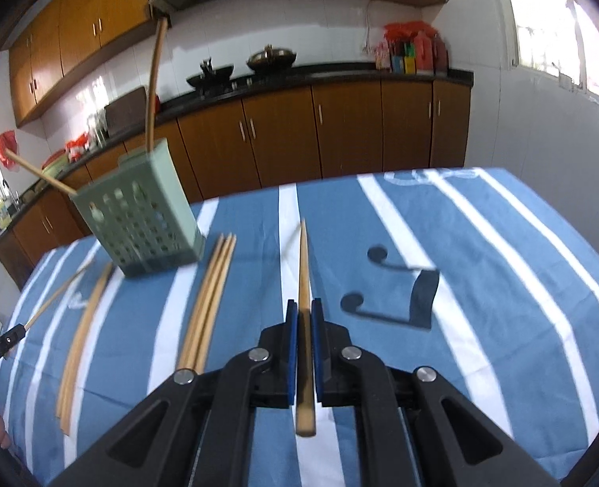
Pixel 386,68 appears at a camera distance of 142.3 centimetres.
The real-world distance between pixel 383,216 and pixel 293,59 is approximately 142.0 centimetres.
Pixel 492,355 sits 13.8 centimetres from the camera.
The estimated depth of pixel 284,289 from the camera is 23.2 centimetres.
Measured from the camera, the closer of pixel 174,191 and pixel 383,216 is pixel 174,191.
